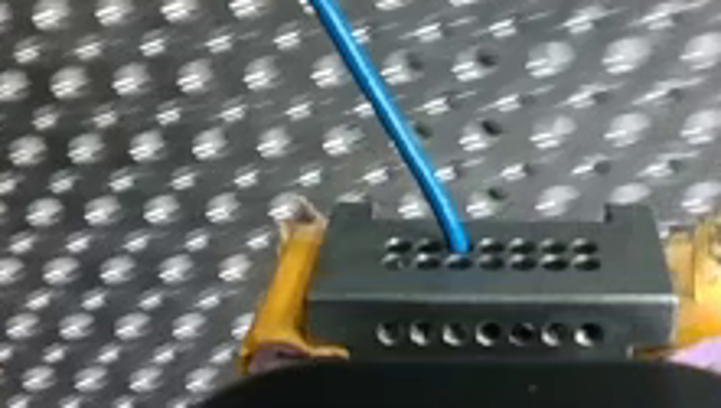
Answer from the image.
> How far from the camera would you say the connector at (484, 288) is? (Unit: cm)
11.6 cm.
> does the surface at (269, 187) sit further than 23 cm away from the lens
Yes.
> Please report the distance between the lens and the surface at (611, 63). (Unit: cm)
24.9 cm.
